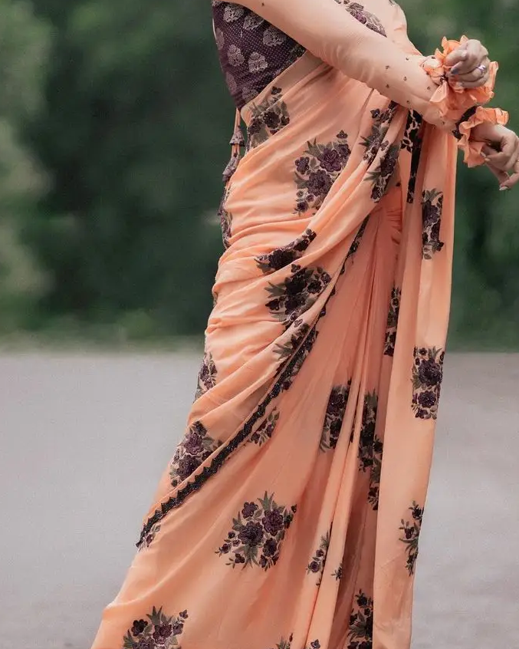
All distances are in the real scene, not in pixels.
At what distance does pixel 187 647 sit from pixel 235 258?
2.54ft

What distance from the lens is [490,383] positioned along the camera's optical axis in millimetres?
13132

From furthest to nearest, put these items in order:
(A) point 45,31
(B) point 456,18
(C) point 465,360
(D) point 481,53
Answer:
1. (A) point 45,31
2. (B) point 456,18
3. (C) point 465,360
4. (D) point 481,53

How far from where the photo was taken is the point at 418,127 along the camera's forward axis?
3447mm

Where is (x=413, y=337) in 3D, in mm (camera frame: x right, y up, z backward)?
(308, -25, -3390)

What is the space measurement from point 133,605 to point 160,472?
19.2ft

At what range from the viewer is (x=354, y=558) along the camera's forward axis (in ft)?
11.3

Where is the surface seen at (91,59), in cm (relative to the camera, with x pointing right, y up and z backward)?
(-338, 533, -3397)

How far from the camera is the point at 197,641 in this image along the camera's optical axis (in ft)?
11.0

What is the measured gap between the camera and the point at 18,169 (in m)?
27.3

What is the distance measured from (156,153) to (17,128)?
3.17 metres

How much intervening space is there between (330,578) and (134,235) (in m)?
30.9

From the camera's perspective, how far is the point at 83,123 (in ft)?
113

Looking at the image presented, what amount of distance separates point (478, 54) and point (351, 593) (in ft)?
3.60

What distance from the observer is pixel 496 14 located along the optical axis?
682 inches

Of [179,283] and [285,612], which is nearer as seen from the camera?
[285,612]

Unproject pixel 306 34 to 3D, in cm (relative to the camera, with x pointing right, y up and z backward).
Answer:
(9, 57, -330)

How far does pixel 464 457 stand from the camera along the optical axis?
9427mm

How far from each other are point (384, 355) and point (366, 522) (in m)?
0.34

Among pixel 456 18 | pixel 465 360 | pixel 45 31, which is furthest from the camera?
pixel 45 31

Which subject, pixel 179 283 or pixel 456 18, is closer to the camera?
pixel 456 18

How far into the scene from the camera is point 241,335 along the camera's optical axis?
11.2 ft

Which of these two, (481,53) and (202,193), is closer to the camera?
(481,53)
